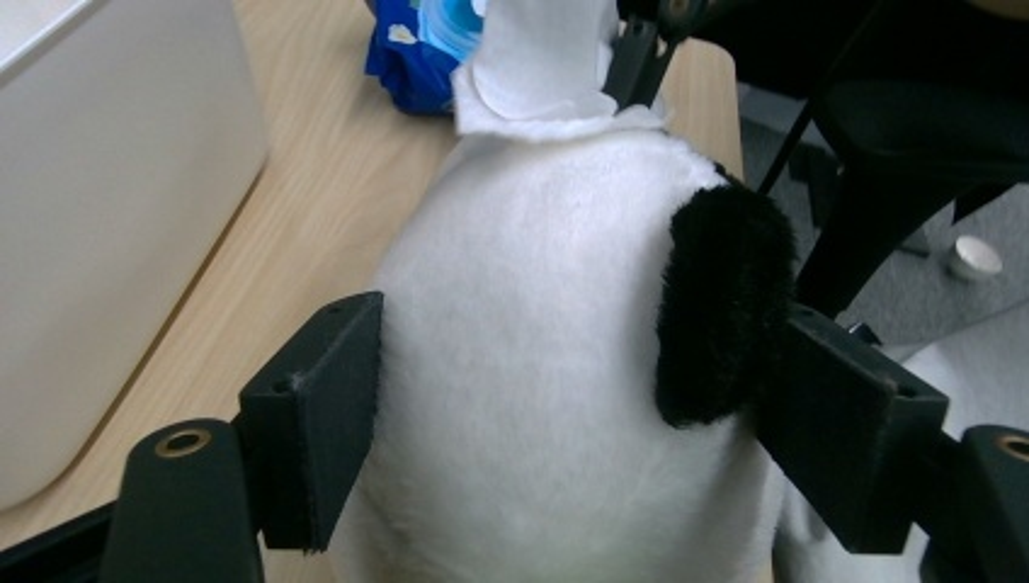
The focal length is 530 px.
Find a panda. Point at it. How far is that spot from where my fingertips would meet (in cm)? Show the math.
Where the fingertips would meet: at (562, 322), depth ≈ 11.2 cm
Panda: at (583, 278), depth ≈ 8.6 cm
Forward = object depth - fingertip depth = 8.6 - 11.2 = -2.6 cm
Right of the fingertips ≈ 0.1 cm
Down from the fingertips ≈ -0.9 cm
Distance = √(forward² + right² + down²) = √((-2.6)² + 0.1² + (-0.9)²) = 2.8 cm
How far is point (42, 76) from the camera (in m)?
0.160
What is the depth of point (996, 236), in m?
1.452
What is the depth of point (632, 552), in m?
0.089
